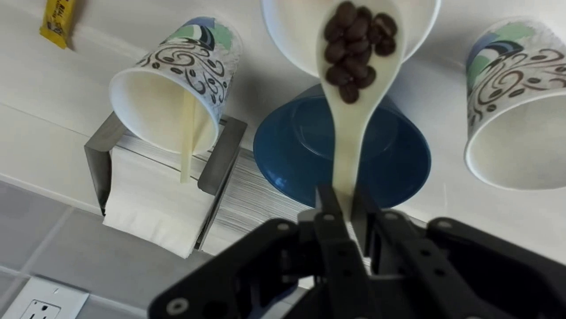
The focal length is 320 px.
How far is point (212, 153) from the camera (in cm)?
35.9
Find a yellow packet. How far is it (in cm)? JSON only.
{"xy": [58, 17], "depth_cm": 34.0}
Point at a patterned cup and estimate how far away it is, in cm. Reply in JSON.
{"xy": [515, 63], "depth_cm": 21.0}
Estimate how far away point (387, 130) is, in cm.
35.5
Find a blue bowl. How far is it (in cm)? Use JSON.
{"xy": [293, 141], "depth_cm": 38.9}
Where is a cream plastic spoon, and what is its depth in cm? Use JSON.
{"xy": [350, 114], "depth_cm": 15.8}
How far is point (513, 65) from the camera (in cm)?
21.1
